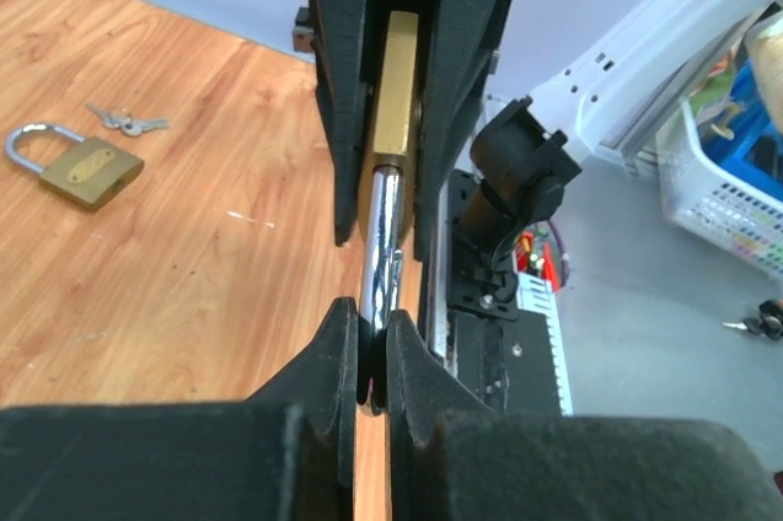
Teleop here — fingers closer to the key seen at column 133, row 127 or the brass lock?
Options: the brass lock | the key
the brass lock
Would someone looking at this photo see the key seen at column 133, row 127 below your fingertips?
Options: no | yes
no
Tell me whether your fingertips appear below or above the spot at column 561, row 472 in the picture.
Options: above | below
above
